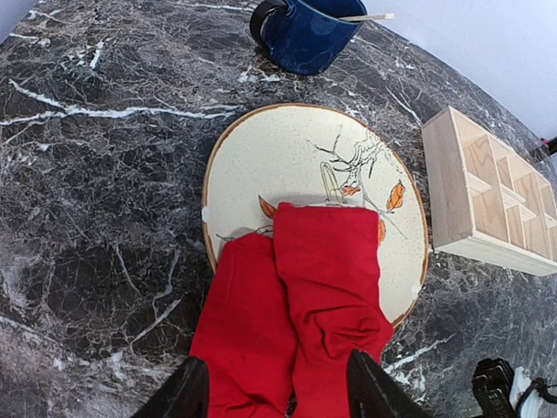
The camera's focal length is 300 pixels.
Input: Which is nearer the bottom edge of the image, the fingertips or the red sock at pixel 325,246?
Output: The fingertips
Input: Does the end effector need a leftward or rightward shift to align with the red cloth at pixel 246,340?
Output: Left
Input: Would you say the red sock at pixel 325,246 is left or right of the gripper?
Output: Right
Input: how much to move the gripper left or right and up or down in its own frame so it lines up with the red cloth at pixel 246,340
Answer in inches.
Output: 0.7 in left; 2.5 in down
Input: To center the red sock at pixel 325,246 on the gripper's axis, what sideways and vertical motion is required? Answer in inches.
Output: 1.4 in right; 0.9 in down
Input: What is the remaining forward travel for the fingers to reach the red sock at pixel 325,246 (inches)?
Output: About 4.6 in
